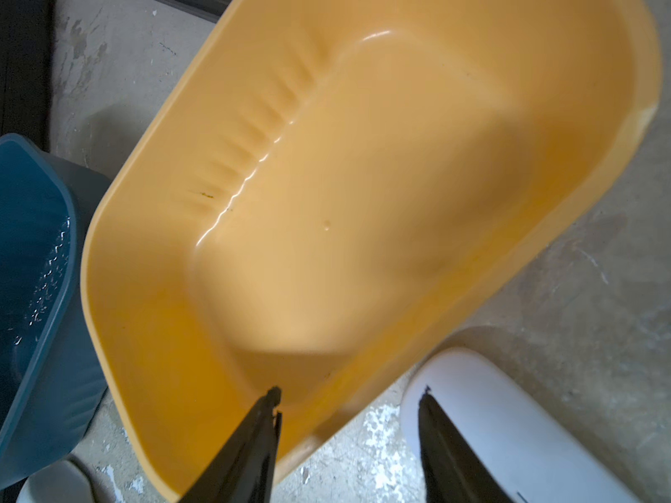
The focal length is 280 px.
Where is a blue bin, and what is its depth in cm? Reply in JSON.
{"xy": [24, 385], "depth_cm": 17.6}
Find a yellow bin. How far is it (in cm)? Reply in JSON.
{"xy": [371, 149], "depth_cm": 16.8}
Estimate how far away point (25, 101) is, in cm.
30.0
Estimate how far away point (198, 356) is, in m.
0.181
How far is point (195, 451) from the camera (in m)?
0.142
